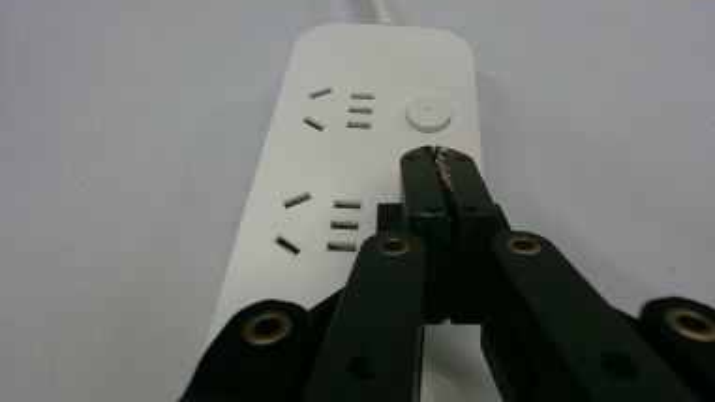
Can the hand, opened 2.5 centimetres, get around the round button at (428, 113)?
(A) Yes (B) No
(A)
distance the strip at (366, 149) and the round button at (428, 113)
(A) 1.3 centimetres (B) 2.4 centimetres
(B)
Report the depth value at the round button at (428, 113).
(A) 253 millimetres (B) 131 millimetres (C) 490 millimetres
(B)
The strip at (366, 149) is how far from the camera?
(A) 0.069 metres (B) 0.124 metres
(B)
